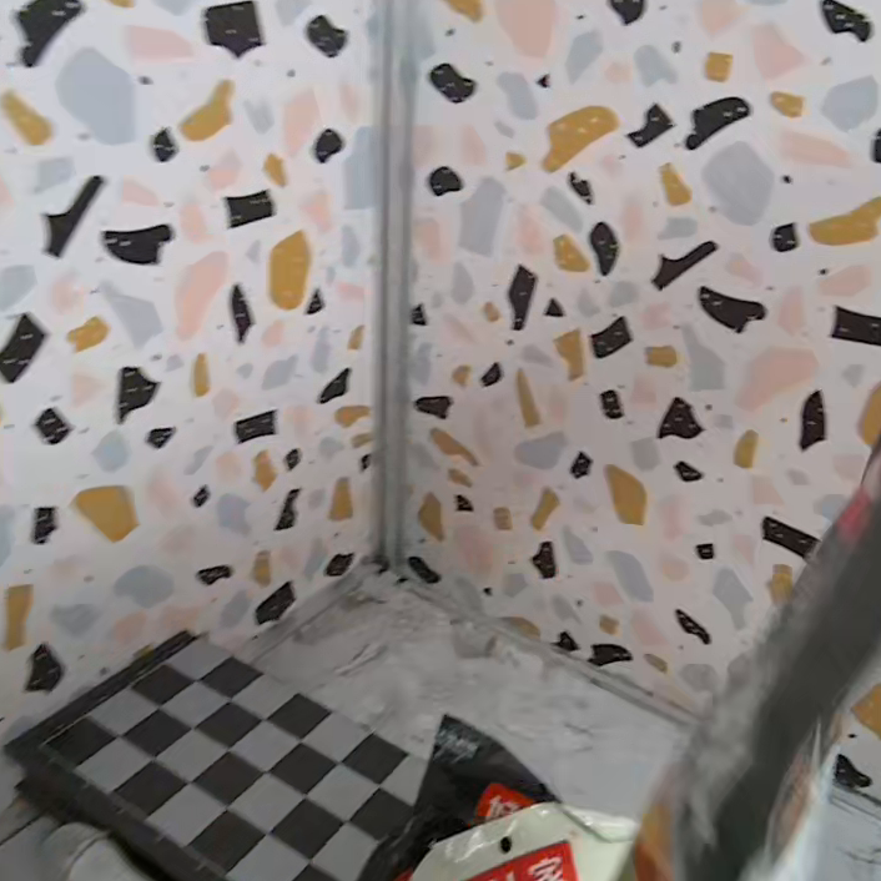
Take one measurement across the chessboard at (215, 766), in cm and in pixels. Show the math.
Real span ≈ 17.4 cm
Endpoints: (145, 868), (275, 681)
Span in the image = sqrt((275 - 145)^2 + (868 - 681)^2) = 228 px
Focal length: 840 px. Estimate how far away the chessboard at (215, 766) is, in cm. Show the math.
Depth = focal length * real span / span in the image = 840 * 17.4 / 228 = 64.1 cm
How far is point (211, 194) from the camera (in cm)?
66.6
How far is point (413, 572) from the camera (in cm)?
101.5
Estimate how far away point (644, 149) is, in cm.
70.3
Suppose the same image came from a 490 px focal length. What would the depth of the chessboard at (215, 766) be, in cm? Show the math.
Depth = focal length * real span / span in the image = 490 * 17.4 / 228 = 37.4 cm
